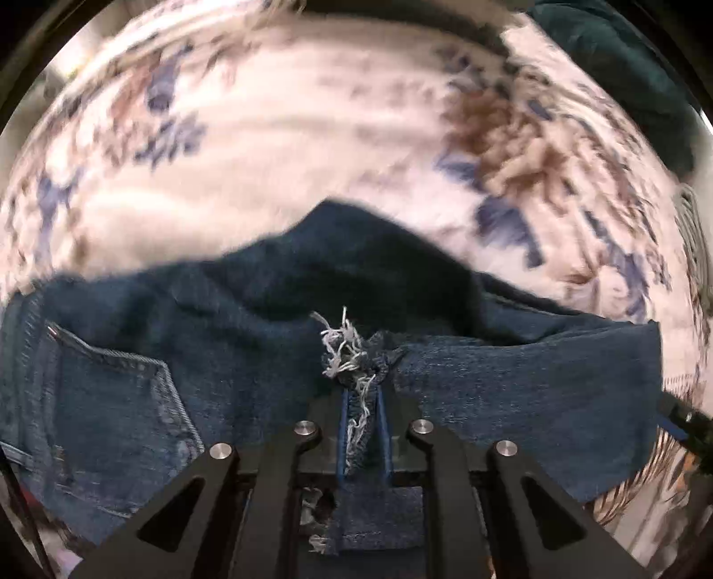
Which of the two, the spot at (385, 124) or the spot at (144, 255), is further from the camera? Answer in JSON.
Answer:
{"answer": "spot at (385, 124)"}
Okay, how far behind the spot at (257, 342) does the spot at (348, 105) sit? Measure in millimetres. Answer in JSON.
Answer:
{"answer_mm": 35}
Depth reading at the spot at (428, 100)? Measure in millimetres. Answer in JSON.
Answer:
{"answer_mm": 169}
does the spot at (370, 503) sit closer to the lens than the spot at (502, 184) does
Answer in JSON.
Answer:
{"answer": true}
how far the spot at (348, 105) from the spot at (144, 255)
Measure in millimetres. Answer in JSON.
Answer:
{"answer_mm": 166}
